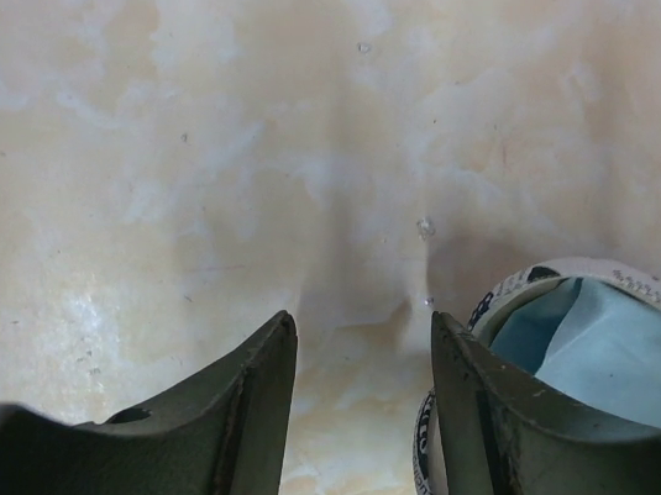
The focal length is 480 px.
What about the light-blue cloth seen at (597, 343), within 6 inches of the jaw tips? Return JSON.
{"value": true}
